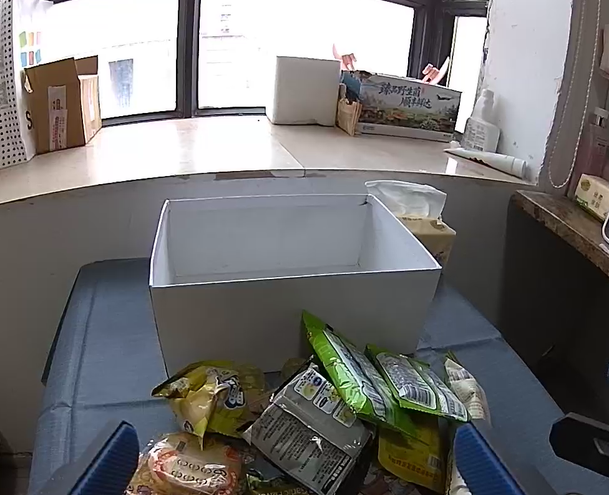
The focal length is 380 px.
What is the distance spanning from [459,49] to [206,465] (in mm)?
1234

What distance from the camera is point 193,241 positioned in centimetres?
51.4

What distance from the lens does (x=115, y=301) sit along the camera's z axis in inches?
18.84

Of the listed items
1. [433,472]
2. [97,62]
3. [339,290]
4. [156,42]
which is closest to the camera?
[433,472]

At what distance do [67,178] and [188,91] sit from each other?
548mm

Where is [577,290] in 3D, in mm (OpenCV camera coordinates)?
(897, 102, 1026)

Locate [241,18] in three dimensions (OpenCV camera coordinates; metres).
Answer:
(-0.174, -0.666, 0.951)

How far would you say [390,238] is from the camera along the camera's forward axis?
49.3 centimetres

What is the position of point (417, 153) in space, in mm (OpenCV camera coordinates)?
(248, -215, 812)

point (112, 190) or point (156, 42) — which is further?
point (156, 42)

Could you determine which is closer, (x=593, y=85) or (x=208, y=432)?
(x=208, y=432)

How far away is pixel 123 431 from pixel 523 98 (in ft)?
3.20

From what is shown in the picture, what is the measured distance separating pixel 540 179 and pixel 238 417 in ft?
2.66

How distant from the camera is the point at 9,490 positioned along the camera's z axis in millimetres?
632

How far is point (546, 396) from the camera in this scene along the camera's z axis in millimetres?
382

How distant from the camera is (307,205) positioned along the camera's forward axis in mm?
533

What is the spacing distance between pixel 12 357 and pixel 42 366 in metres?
0.07

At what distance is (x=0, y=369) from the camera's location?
0.58m

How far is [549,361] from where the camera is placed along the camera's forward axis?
1.18 metres

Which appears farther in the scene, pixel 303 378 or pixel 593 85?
pixel 593 85

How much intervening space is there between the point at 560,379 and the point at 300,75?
1355 millimetres

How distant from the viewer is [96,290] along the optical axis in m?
0.50

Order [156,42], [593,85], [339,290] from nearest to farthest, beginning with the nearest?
[339,290], [593,85], [156,42]
